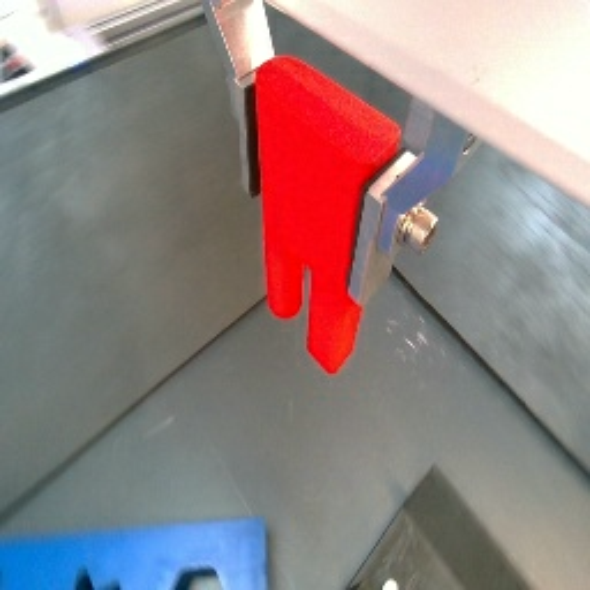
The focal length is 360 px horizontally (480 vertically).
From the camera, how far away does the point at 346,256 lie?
0.141 metres

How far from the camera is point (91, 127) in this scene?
300 millimetres

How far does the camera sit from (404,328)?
0.394 meters

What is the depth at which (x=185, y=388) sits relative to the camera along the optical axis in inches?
13.90

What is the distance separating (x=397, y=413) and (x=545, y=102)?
314mm

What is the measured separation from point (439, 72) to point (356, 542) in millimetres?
295

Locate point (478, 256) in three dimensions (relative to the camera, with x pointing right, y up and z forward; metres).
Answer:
(0.198, 0.032, 0.374)

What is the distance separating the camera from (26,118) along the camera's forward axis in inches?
10.96

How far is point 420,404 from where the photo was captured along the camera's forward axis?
1.166 ft

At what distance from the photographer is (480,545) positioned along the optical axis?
0.273 meters

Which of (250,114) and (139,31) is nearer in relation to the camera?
(250,114)

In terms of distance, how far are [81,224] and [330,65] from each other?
0.953 feet

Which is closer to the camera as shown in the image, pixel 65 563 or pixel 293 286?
pixel 293 286

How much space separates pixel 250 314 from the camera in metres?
0.394

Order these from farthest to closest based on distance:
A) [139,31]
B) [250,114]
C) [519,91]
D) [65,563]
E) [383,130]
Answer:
[139,31]
[65,563]
[250,114]
[383,130]
[519,91]

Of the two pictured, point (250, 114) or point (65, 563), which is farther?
point (65, 563)

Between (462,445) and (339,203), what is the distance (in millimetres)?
286

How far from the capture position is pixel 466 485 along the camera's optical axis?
1.058ft

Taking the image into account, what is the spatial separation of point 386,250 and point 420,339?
0.956 feet

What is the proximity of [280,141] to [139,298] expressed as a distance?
0.240 m

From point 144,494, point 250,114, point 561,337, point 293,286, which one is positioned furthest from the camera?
point 561,337

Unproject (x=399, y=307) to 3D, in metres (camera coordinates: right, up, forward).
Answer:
(0.125, -0.009, 0.405)

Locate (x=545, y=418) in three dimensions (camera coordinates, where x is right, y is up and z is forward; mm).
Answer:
(244, -86, 339)
